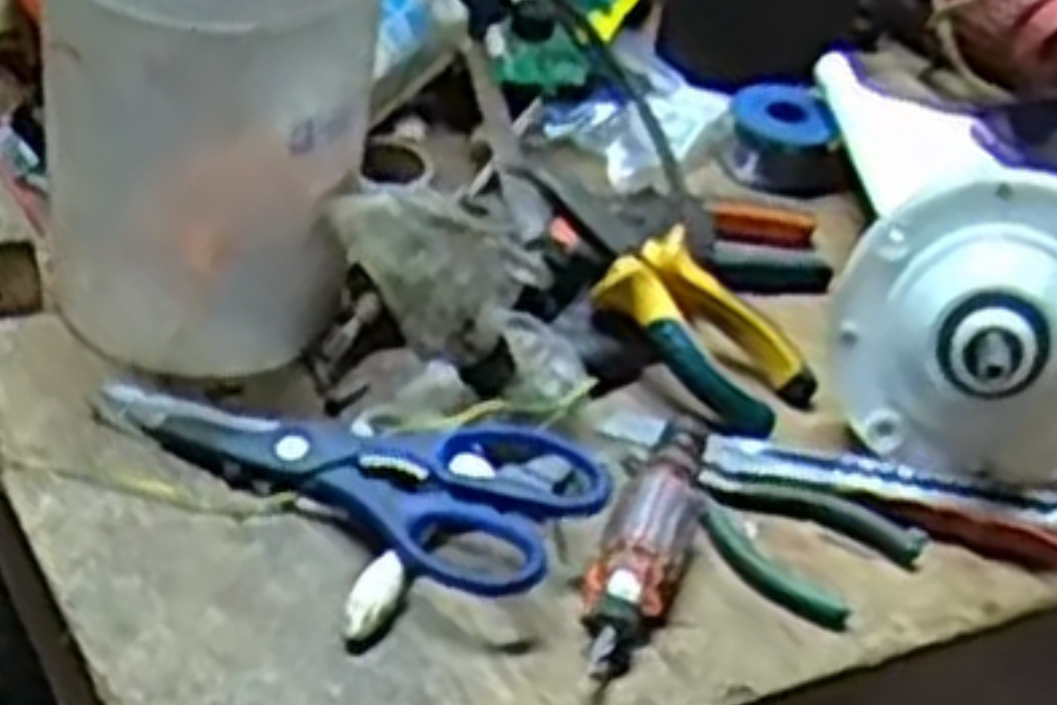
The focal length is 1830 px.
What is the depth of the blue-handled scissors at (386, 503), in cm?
71.8
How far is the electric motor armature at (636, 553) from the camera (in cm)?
70.0
